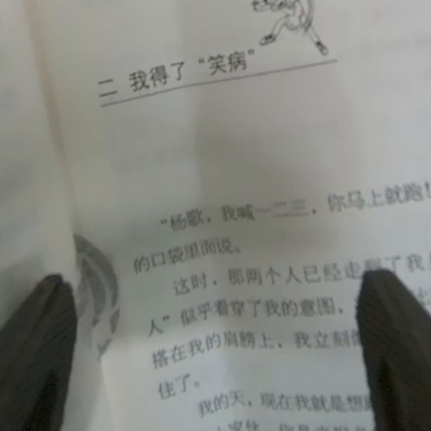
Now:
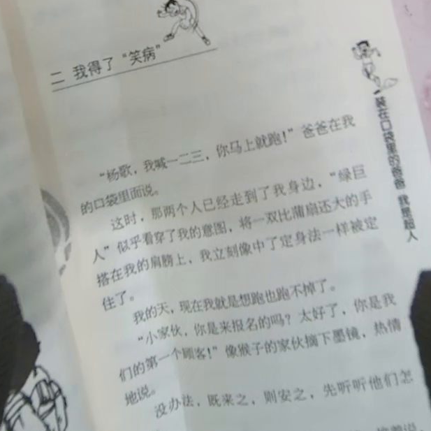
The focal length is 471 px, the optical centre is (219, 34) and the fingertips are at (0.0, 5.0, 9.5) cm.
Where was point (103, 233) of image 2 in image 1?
[163, 299]
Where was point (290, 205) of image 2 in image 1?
[429, 285]
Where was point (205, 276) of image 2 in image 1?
[300, 366]
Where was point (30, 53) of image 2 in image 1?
[69, 52]
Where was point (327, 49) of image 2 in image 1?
out of view
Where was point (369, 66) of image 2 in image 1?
out of view
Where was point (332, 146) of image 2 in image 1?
out of view
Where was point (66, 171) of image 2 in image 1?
[116, 214]
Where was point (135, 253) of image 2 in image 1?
[204, 325]
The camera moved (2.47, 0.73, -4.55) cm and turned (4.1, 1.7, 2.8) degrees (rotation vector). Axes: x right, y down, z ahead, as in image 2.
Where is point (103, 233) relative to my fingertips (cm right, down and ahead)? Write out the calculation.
Match in image 1: (163, 299)
Lens distortion: small
With the camera's turn undone = (163, 299) rotated by (-4.1, -1.7, -2.8) degrees = (160, 349)
Parallax in y = 349 - 233 = 116 px
Pixels from centre = 349 - 34 = 315 px
Depth = (focal length * move down - pixels from centre * move ahead) / parallax = (471 * 0.73 - 315 * (-4.55)) / 116 = (343.83 - (-1433.25)) / 116 = 1777.08 / 116 = 15.3 cm
Right of the camera ~ -3.8 cm
Down from the camera ~ 6.1 cm
Offset = (right, down, depth) - fingertips = (-3.8, 6.1, 15.3) - (0.0, 5.0, 9.5) = (-3.8, 1.1, 5.8) cm
Is that point where the fingertips would close? no
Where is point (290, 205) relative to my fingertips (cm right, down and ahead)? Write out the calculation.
Match in image 1: (429, 285)
Lens distortion: small
With the camera's turn undone = (429, 285) rotated by (-4.1, -1.7, -2.8) degrees = (434, 316)
Parallax in x = 434 - 290 = 144 px
Pixels from centre = 434 - 219 = 215 px
Depth = (focal length * move right - pixels from centre * move ahead) / parallax = (471 * 2.47 - 215 * (-4.55)) / 144 = (1163.37 - (-978.25)) / 144 = 2141.62 / 144 = 14.9 cm
Right of the camera ~ 2.2 cm
Down from the camera ~ 5.1 cm
Offset = (right, down, depth) - fingertips = (2.2, 5.1, 14.9) - (0.0, 5.0, 9.5) = (2.2, 0.1, 5.4) cm
Is that point where the fingertips would close? no
